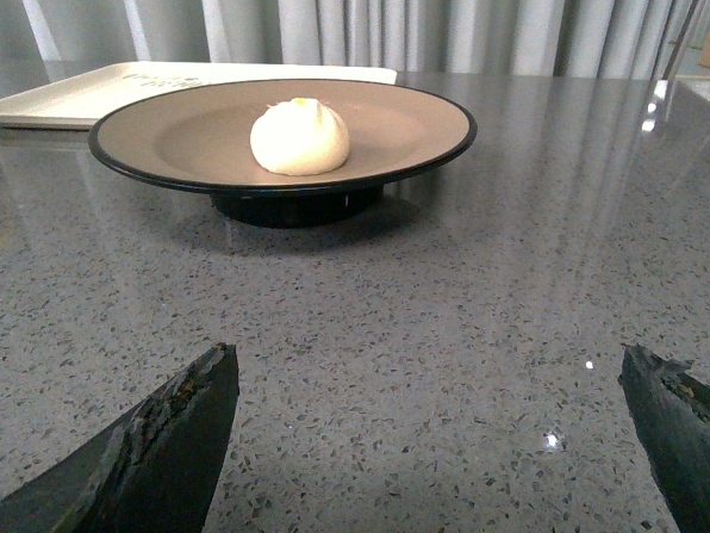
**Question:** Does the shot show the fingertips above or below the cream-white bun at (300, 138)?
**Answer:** Below.

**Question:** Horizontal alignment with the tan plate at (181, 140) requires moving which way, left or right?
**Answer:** Left.

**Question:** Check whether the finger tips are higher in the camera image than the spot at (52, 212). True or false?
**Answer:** False.

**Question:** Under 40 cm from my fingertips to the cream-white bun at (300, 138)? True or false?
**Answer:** True.

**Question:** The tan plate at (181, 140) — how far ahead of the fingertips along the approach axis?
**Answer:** 215 mm.

